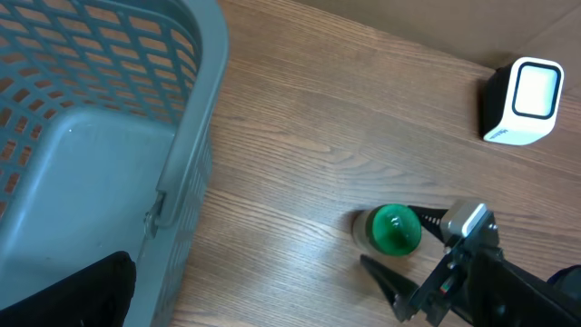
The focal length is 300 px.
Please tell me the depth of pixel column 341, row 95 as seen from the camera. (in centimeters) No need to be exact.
Approx. 51 centimeters

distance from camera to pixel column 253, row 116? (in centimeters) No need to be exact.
Approx. 48 centimeters

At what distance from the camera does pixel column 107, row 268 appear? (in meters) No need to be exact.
Approx. 0.08 meters

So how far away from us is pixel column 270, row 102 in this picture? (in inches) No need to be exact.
Approx. 19 inches

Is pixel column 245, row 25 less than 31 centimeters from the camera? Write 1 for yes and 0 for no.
0

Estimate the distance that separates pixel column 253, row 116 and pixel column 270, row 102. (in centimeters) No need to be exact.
Approx. 4 centimeters

